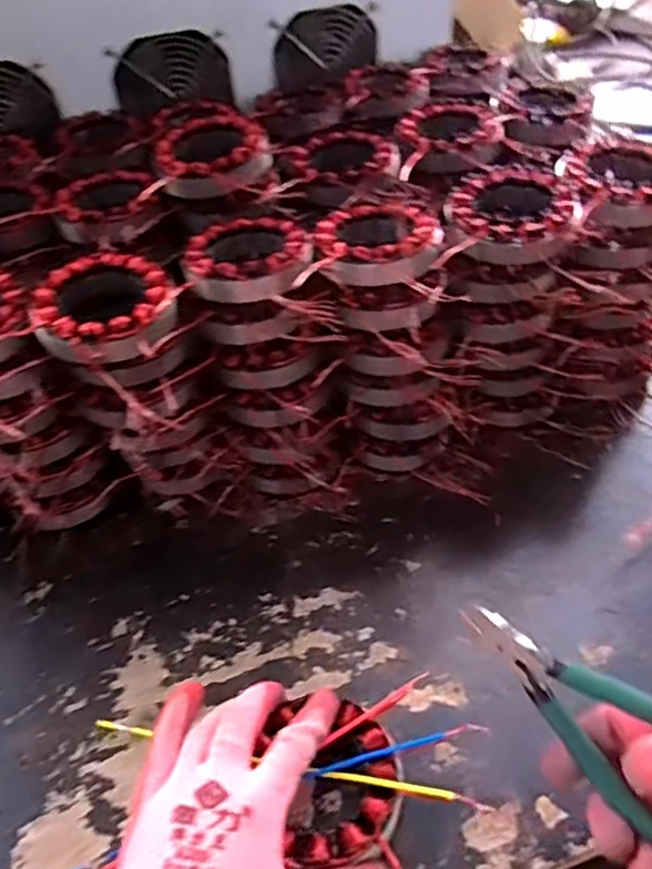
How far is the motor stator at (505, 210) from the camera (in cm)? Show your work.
Edges: (444, 211), (582, 212)
True size ~ 9.8 cm
Size in the image = sqrt((582 - 444)**2 + (212 - 211)**2) = 138 px
Focal length ~ 660 px
Depth = focal length * true size / size in the image = 660 * 9.8 / 138 = 46.9 cm
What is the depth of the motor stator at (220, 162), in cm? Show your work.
Edges: (154, 156), (272, 156)
True size ~ 9.1 cm
Size in the image = 272 - 154 = 118 px
Depth = focal length * true size / size in the image = 660 * 9.1 / 118 = 50.9 cm
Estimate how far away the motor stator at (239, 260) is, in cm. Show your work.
Edges: (182, 263), (312, 258)
True size ~ 9.0 cm
Size in the image = sqrt((312 - 182)**2 + (263 - 258)**2) = 130 px
Depth = focal length * true size / size in the image = 660 * 9.0 / 130 = 45.7 cm
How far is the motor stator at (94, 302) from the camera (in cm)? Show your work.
Edges: (29, 309), (177, 309)
True size ~ 9.5 cm
Size in the image = 177 - 29 = 148 px
Depth = focal length * true size / size in the image = 660 * 9.5 / 148 = 42.4 cm
